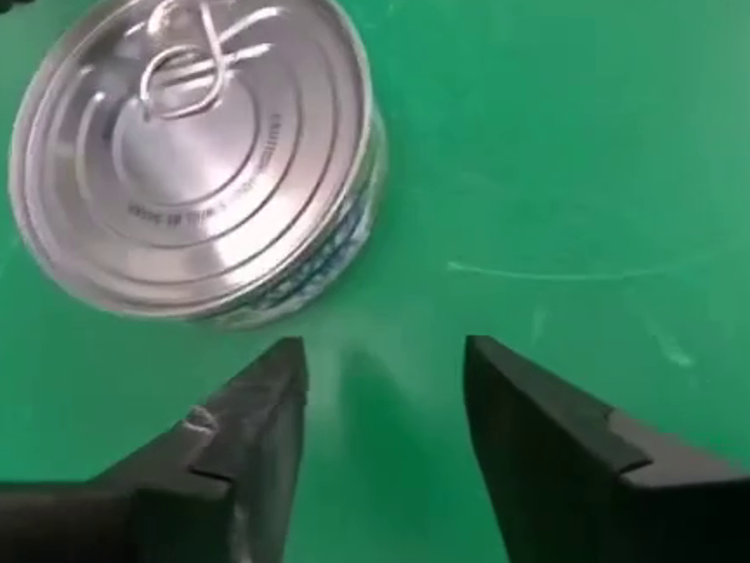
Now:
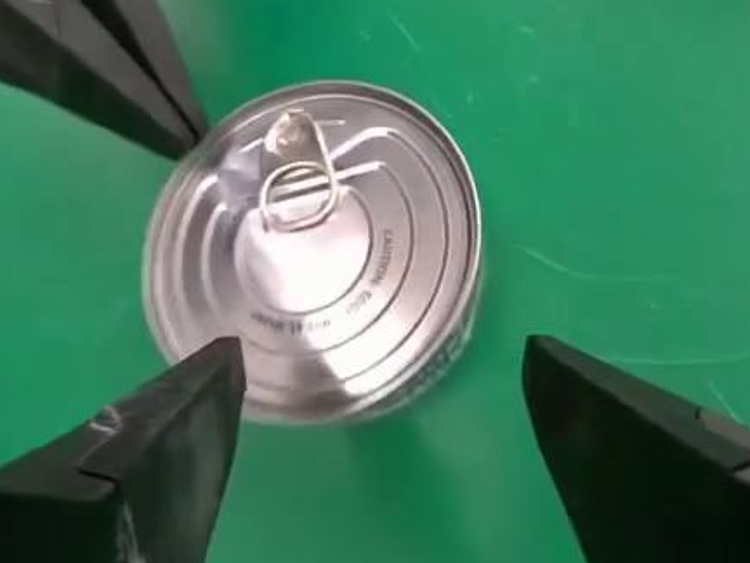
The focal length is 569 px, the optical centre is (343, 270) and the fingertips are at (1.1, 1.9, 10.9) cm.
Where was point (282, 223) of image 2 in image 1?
[164, 110]
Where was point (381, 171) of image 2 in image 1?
[271, 53]
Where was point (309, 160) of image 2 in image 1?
[195, 44]
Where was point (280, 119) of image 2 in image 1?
out of view
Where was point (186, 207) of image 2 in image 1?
[61, 95]
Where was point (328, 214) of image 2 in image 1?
[214, 100]
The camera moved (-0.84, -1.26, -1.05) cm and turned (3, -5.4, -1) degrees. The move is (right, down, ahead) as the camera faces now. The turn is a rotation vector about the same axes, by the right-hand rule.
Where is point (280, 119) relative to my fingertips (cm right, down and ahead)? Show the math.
Same point in image 1: out of view, so can't triangulate
Depth by eye ≈ 14.4 cm
Right of the camera = (x - centre x) * depth / focal length = (280 - 343) * 14.4 / 569 = -1.6 cm
Down from the camera = (y - centre y) * depth / focal length = (119 - 270) * 14.4 / 569 = -3.8 cm
Offset = (right, down, depth) - fingertips = (-1.6, -3.8, 14.4) - (1.1, 1.9, 10.9) = (-2.7, -5.7, 3.5) cm
Between the fingers? no
